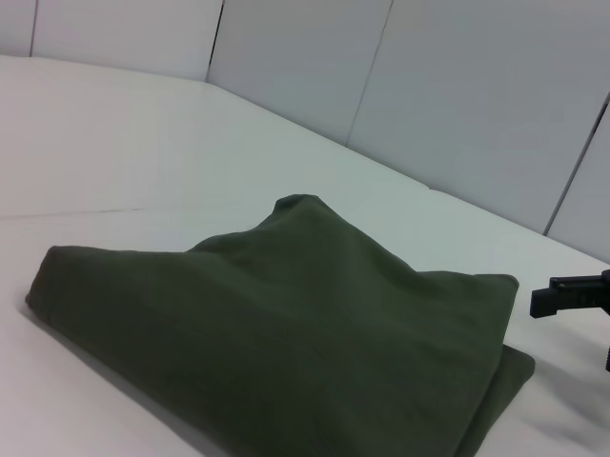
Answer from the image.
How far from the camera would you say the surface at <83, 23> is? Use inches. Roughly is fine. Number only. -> 38
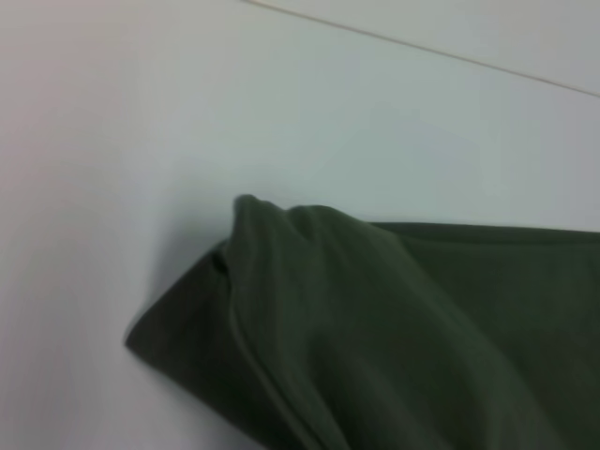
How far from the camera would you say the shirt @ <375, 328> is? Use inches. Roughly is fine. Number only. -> 11
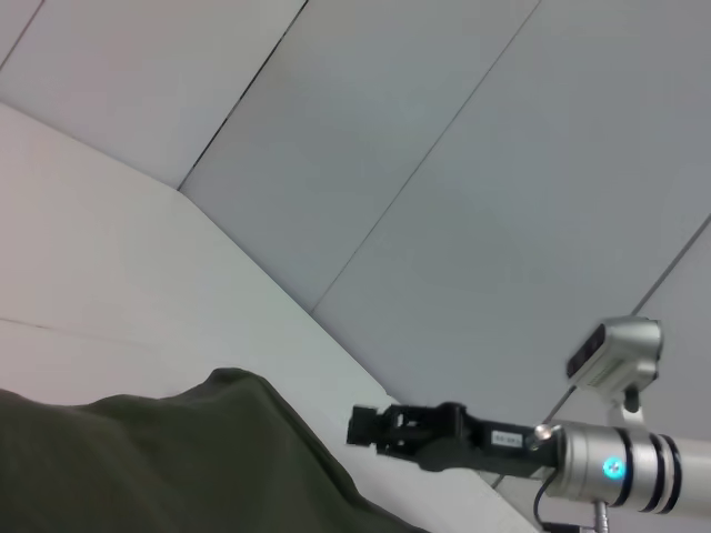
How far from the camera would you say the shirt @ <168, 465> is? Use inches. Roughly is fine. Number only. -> 16
